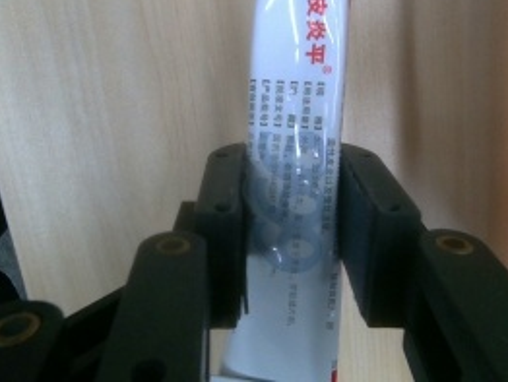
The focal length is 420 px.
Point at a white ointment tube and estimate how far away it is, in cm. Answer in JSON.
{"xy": [293, 140], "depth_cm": 7.7}
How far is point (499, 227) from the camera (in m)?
0.178
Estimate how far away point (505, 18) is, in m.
0.161
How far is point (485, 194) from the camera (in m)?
0.180
